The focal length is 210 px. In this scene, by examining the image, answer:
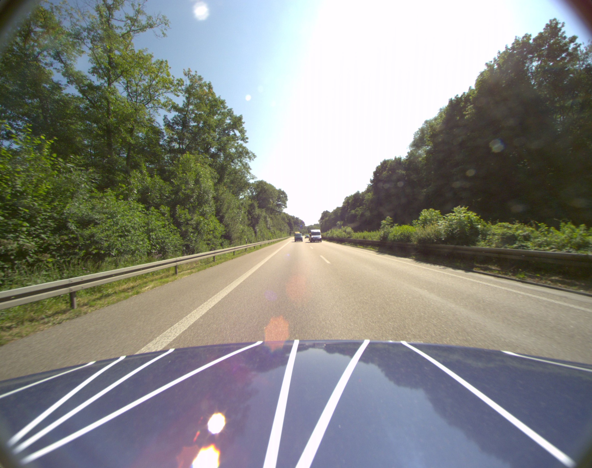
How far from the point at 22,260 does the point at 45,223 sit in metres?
1.79

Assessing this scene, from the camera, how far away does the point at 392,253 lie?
14388mm

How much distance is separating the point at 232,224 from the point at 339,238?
17.7 m

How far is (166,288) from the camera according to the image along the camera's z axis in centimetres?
709

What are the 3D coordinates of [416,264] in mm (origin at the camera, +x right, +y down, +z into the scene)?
(5778, 1379, 10041)

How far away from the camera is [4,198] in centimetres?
585

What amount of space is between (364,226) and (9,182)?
74880mm

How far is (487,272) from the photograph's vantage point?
715cm

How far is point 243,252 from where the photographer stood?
20.7m

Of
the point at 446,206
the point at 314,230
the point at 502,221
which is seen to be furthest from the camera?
the point at 314,230

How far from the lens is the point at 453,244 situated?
9.41 metres

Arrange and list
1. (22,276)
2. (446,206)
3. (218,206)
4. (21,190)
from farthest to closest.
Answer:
1. (446,206)
2. (218,206)
3. (21,190)
4. (22,276)

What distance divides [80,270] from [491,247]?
49.7 feet

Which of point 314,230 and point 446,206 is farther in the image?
point 314,230

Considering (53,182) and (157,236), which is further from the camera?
(157,236)

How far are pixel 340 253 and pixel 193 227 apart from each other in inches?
436

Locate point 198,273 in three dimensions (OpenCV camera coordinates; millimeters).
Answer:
(-4655, 1753, 9835)

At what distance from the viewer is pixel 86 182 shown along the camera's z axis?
7.84 meters

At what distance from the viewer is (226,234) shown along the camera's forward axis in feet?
69.8

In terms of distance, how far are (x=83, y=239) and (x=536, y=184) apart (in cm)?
3370

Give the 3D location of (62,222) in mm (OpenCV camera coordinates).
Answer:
(-7984, -472, 7069)

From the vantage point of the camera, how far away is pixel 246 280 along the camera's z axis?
7826 mm

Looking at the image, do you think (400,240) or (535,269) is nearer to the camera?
(535,269)
